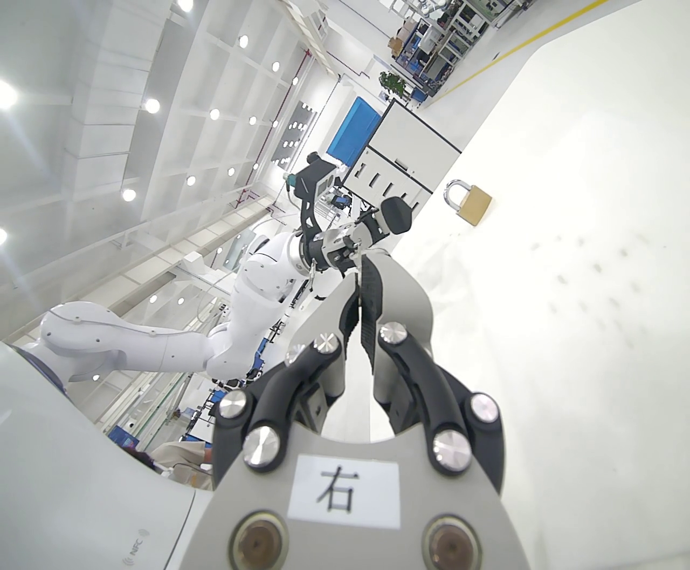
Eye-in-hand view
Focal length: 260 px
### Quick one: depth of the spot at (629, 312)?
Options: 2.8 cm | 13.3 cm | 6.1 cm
13.3 cm

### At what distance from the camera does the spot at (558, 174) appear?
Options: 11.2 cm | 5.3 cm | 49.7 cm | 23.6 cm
23.6 cm

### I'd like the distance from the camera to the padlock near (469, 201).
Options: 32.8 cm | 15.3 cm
32.8 cm

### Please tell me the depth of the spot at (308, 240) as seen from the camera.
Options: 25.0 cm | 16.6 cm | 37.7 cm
37.7 cm

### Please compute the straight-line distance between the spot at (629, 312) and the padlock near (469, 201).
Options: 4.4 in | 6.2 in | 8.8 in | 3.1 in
8.8 in

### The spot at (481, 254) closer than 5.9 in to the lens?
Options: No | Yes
No

